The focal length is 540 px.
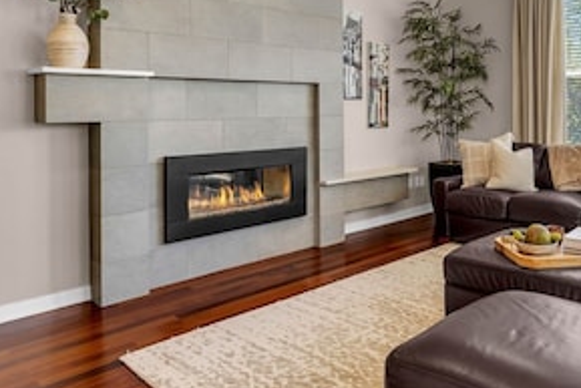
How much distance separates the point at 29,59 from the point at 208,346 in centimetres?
189

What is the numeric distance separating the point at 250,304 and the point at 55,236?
3.92 ft

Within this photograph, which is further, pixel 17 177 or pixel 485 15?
pixel 485 15

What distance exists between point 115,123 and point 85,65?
14.8 inches

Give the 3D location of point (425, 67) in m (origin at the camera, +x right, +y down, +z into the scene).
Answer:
(1.41, -1.32, 5.34)

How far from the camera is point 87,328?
3261 millimetres

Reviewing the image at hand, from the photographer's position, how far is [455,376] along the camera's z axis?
4.72 ft

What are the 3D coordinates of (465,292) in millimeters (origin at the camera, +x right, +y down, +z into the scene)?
(881, 484, 2660)

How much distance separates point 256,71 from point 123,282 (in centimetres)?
164

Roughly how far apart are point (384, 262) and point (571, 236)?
169cm

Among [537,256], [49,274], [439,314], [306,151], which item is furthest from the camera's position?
[306,151]

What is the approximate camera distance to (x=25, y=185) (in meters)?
3.40

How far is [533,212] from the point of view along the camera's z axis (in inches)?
147

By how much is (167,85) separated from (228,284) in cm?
137

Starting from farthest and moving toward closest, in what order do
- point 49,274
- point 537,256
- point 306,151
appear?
point 306,151 → point 49,274 → point 537,256

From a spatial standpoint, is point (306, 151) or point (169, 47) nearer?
point (169, 47)

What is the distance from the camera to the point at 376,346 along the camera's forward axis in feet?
8.82

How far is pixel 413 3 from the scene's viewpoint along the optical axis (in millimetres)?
5309

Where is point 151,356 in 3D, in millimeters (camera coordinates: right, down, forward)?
(-596, 723, 2825)

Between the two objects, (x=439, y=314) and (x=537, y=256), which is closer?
(x=537, y=256)

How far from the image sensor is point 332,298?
3.37 m

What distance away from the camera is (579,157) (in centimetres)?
391

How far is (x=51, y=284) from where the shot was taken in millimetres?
3565
